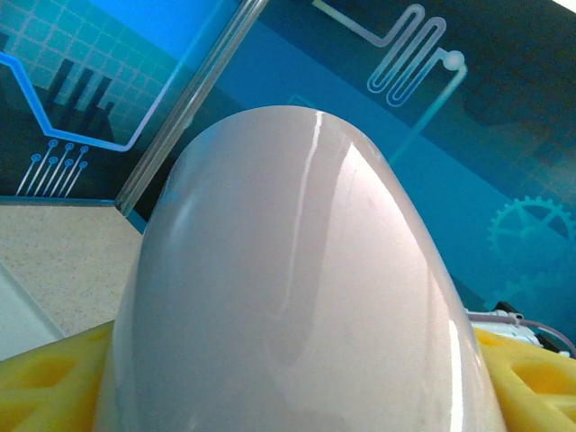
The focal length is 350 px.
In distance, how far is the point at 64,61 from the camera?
0.618m

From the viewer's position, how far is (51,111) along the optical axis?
66.0cm

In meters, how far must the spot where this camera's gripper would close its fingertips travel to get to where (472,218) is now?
0.734

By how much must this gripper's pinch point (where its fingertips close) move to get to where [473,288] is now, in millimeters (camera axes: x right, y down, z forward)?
(385, 117, 629)

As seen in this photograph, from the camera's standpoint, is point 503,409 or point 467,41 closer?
point 503,409

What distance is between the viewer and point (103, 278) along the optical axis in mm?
665

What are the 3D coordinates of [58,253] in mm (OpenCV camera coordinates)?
(-426, 70, 646)

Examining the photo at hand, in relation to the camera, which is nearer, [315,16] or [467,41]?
[467,41]

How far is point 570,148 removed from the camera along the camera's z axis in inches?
26.09

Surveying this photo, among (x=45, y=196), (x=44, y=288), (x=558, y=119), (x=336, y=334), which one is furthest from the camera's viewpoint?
(x=45, y=196)

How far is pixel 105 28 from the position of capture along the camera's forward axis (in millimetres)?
635

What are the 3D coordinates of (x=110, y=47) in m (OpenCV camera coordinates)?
(-0.342, -0.323, 0.666)

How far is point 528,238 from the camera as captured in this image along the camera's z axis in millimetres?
689

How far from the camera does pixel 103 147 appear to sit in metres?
0.812

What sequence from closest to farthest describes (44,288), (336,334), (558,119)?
(336,334)
(44,288)
(558,119)

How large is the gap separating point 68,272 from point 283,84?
0.608m

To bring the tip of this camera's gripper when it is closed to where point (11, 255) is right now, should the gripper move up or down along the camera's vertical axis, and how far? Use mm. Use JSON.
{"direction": "down", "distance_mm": 31}

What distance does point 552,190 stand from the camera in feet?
2.210

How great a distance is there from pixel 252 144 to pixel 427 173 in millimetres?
732

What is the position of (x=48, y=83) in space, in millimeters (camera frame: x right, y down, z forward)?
(-430, -237, 621)

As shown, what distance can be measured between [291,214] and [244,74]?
88.7 cm

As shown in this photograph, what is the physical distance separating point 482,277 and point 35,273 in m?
0.832

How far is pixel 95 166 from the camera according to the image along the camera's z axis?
832 millimetres

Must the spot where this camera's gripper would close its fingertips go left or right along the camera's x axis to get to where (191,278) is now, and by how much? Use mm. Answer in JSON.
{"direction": "left", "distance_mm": 18}

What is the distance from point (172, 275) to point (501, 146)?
2.607 ft

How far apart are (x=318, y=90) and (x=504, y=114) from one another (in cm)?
39.4

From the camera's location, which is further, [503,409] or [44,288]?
[44,288]
